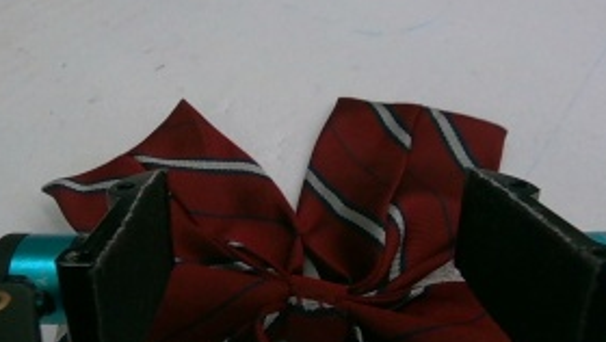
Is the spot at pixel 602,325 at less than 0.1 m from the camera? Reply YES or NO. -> YES
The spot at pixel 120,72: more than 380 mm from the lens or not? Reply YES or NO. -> NO
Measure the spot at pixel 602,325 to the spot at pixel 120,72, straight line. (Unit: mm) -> Approx. 192 mm
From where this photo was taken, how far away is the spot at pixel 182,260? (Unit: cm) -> Approx. 12 cm
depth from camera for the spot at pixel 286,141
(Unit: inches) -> Approx. 7 in
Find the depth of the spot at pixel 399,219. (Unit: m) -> Approx. 0.13 m
